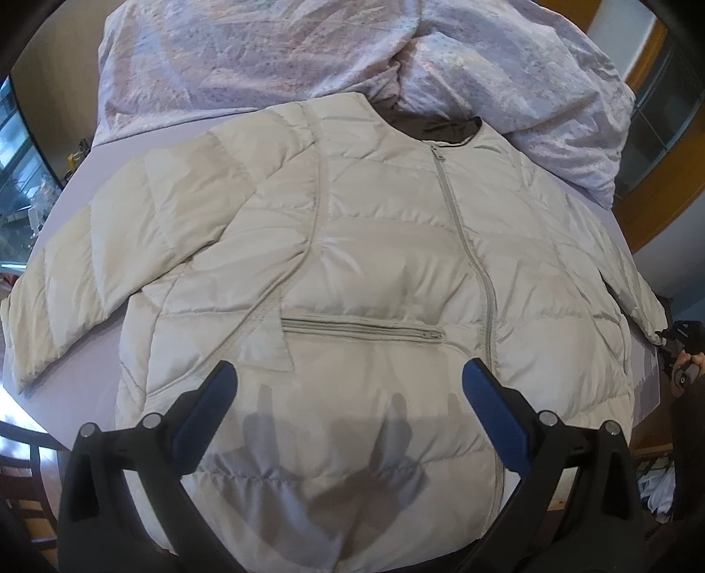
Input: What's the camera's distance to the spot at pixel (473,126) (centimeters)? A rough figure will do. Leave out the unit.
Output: 34
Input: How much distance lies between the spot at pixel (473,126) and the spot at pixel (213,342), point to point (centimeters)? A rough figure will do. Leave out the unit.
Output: 44
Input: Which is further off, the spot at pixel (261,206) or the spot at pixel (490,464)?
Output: spot at pixel (261,206)
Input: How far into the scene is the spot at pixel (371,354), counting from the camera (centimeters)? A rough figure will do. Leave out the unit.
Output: 16
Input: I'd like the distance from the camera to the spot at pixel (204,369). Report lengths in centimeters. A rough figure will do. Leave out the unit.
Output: 14
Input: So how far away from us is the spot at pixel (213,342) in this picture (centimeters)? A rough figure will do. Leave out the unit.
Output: 15
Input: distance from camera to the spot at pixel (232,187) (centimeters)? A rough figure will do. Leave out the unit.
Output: 22
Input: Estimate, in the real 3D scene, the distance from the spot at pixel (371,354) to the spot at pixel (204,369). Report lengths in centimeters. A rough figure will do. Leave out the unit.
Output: 10
